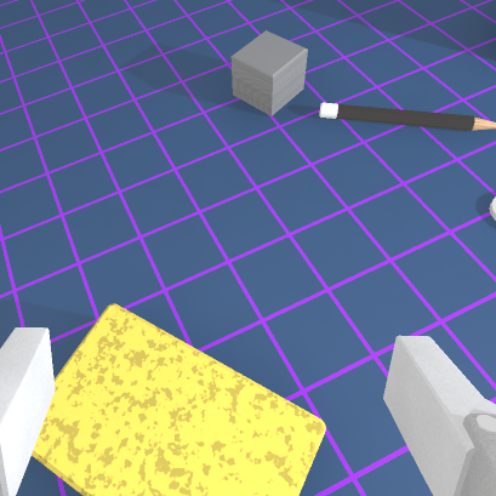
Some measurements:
offset from gripper axis to the pencil: 0.131 metres to the right; 0.029 metres up
L/R offset from the fingertips to the sponge at (169, 422): 0.017 metres to the left
end effector advance needed to reach the cube at (268, 72): 0.212 metres
Vertical gripper aim correction toward pixel (74, 418) (wrist cam): down
pixel (257, 386) from gripper fingertips: 0.081 metres
sideways and up-down gripper shift to pixel (475, 41): 0.203 metres to the right; 0.073 metres up
fingers-to-cube at (268, 72) vertical offset, tool frame: 0.057 metres up
the cube at (268, 72) horizontal side vs hand: right
